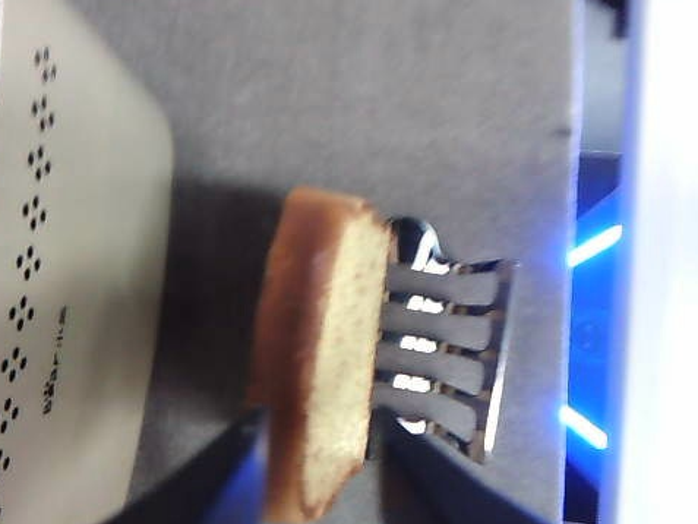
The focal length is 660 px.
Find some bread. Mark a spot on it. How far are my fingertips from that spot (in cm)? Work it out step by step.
Where the fingertips would meet: pixel (319, 427), depth ~ 13.3 cm
Bread: pixel (327, 262), depth ~ 18.3 cm
Forward = object depth - fingertip depth = 18.3 - 13.3 = 5.0 cm
Right of the fingertips ~ 0.2 cm
Down from the fingertips ~ -3.5 cm
Straight-line distance = sqrt(forward**2 + right**2 + down**2) = sqrt(5.0**2 + 0.2**2 + (-3.5)**2) = 6.1 cm
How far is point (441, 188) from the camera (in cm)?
31.9
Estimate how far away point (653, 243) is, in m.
0.316
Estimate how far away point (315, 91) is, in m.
0.324
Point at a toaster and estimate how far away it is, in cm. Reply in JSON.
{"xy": [8, 154], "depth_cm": 16.5}
